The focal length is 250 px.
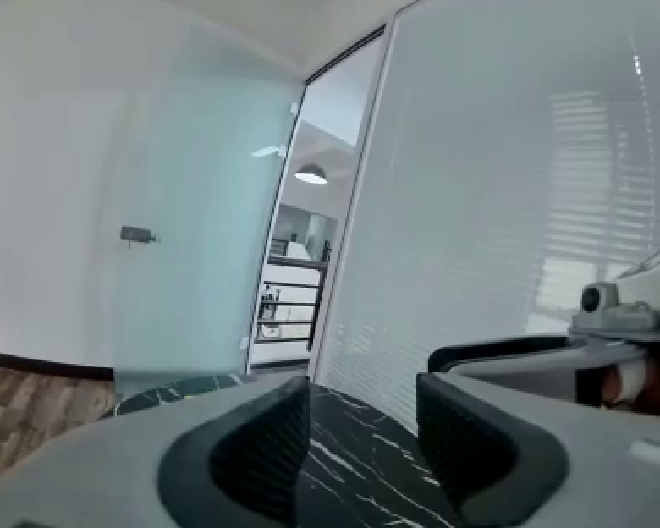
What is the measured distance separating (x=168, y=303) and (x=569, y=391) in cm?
187.2

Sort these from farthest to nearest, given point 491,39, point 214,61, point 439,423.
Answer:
point 214,61, point 491,39, point 439,423

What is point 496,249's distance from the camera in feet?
1.208

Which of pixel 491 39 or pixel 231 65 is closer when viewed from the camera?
pixel 491 39

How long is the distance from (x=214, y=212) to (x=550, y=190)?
1.725 meters

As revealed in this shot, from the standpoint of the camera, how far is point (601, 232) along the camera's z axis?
9.39 inches

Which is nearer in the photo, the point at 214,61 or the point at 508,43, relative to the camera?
the point at 508,43

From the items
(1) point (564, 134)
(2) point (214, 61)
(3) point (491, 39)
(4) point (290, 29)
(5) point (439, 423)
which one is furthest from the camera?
(2) point (214, 61)

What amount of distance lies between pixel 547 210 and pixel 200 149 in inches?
70.09

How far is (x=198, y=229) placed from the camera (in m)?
1.577

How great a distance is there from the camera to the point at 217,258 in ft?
5.496

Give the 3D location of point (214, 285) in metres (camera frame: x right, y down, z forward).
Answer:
(-0.788, 0.144, 1.693)

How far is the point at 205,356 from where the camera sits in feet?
5.665

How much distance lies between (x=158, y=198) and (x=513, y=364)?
1800 mm

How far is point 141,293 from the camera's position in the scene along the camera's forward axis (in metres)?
1.445

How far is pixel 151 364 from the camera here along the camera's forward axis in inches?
59.63

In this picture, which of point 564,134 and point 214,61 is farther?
point 214,61

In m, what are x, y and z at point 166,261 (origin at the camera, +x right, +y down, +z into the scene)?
(-1.028, -0.012, 1.506)

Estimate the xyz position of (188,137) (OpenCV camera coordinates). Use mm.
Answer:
(-904, -777, 1436)

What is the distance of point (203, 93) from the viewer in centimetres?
142.6

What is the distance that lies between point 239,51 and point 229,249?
141.0 cm

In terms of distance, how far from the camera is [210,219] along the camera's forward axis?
1.606 m

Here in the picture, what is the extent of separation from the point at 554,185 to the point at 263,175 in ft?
5.651
